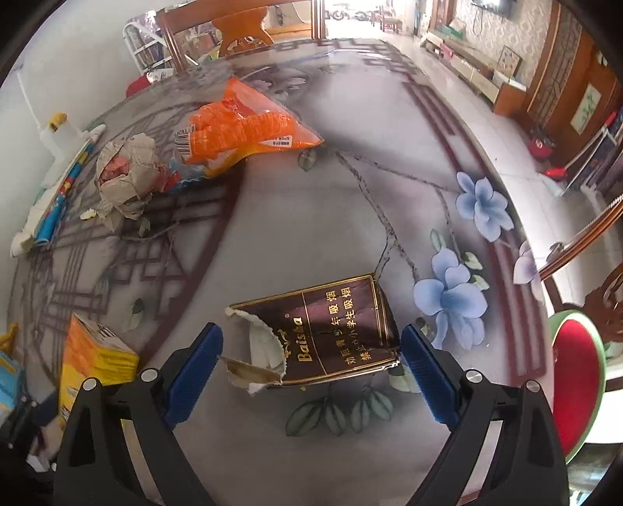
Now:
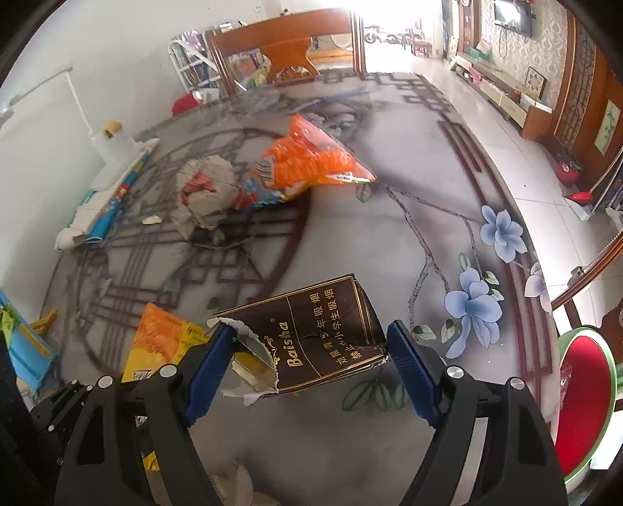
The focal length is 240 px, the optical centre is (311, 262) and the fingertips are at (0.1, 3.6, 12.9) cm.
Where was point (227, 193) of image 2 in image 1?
[141, 174]
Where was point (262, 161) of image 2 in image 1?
[178, 132]
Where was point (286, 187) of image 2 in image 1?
[208, 159]
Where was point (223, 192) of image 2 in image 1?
[137, 175]
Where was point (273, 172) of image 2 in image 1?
[190, 143]
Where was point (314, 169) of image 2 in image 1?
[242, 134]
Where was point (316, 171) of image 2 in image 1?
[245, 137]
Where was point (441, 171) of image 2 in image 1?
[406, 134]
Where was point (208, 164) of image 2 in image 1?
[129, 144]
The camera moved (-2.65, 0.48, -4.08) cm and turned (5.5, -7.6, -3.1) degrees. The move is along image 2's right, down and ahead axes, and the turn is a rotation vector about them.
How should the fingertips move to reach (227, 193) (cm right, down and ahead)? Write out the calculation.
In image 1: (141, 174)
Lens distortion: too large to triangulate
Depth ≈ 19.7 cm
Right of the camera ≈ -7.4 cm
Down from the camera ≈ -6.1 cm
From the fingertips = (right, down, depth) − fingertips = (-7.4, -6.1, 19.7) − (0.1, 3.6, 12.9) = (-7.5, -9.7, 6.8) cm
Between the fingers? no
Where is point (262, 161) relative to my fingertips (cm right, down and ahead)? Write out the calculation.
In image 1: (178, 132)
Lens distortion: too large to triangulate
Depth ≈ 19.4 cm
Right of the camera ≈ -4.3 cm
Down from the camera ≈ -8.8 cm
From the fingertips = (right, down, depth) − fingertips = (-4.3, -8.8, 19.4) − (0.1, 3.6, 12.9) = (-4.4, -12.4, 6.5) cm
Between the fingers? no
